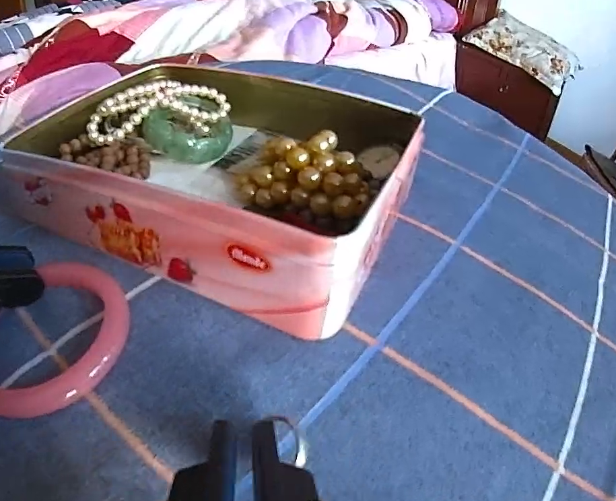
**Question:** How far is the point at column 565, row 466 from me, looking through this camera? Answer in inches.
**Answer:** about 4.8 inches

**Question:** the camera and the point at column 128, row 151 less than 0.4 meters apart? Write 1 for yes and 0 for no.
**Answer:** 1

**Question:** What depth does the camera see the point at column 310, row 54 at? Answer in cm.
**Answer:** about 83.0 centimeters

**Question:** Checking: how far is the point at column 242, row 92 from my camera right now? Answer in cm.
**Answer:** about 27.0 centimeters

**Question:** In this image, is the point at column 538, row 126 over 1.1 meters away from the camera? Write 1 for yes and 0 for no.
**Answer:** 1

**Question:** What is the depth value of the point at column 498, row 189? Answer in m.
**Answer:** about 0.266 meters

